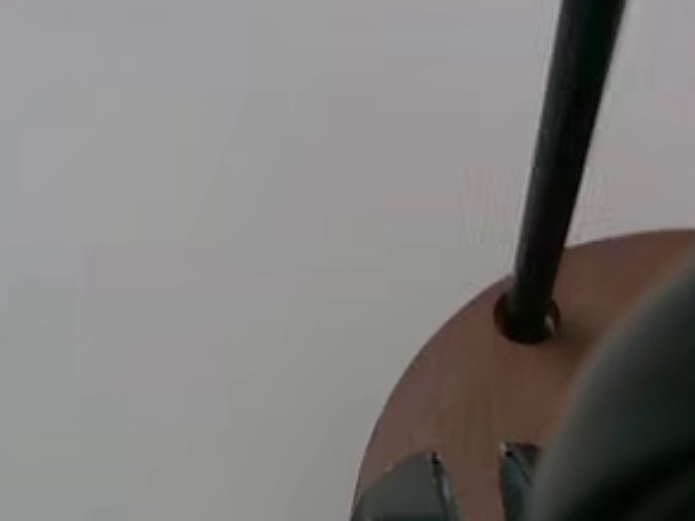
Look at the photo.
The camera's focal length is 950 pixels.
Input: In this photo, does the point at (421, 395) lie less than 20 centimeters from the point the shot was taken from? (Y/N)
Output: Y.
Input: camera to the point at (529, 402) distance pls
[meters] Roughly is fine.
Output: ~0.11 meters.
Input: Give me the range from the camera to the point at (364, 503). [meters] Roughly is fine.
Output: ~0.08 meters.
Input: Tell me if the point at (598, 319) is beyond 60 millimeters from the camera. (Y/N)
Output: Y.
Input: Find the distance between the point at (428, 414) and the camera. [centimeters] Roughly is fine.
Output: ~11 centimeters.
